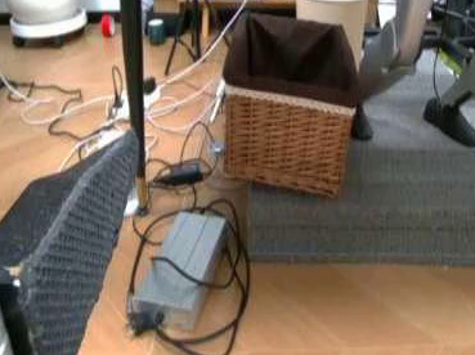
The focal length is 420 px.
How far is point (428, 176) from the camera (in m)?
1.075
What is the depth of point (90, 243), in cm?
8.9
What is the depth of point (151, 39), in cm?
224.2
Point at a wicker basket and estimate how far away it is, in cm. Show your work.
Pixel: (286, 142)
Endpoints: (227, 131), (346, 152)
Apparent size = √((346 - 227)² + (152 - 131)²) = 121 px
Real size ≈ 28.0 cm
Depth = focal length · real size / apparent size = 420 · 28.0 / 121 = 97.2 cm
